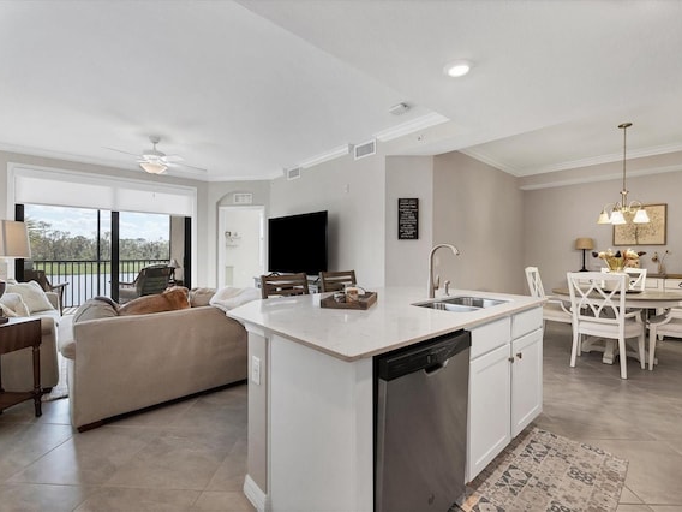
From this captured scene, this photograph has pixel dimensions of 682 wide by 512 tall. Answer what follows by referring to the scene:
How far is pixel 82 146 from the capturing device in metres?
5.07

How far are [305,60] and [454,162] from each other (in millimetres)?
2702

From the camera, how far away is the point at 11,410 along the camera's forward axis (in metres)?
2.72

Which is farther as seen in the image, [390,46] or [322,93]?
[322,93]

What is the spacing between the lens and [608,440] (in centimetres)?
222

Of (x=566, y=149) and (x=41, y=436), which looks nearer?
(x=41, y=436)

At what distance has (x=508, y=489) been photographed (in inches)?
70.0

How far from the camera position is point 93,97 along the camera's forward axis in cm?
345

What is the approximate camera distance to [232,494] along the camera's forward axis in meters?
1.80

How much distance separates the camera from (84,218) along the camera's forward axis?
19.6 ft

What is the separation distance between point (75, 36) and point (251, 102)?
56.2 inches

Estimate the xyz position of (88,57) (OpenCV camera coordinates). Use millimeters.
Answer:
(-1936, -1526, 2719)

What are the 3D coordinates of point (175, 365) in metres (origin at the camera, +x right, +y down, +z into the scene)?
(-1.30, 0.87, 2.79)

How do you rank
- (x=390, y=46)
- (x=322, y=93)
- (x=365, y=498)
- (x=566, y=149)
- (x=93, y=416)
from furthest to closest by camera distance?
1. (x=566, y=149)
2. (x=322, y=93)
3. (x=93, y=416)
4. (x=390, y=46)
5. (x=365, y=498)

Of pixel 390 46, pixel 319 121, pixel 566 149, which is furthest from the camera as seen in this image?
pixel 566 149

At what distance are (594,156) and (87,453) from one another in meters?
6.73

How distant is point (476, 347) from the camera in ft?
5.56

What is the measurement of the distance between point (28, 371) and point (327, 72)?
3.45m

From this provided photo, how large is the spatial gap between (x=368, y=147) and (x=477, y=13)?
2980 mm

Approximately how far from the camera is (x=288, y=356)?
1473 millimetres

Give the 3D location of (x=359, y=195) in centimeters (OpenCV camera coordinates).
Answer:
(27, -85, 484)

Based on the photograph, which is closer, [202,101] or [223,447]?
[223,447]

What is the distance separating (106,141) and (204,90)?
2454 mm
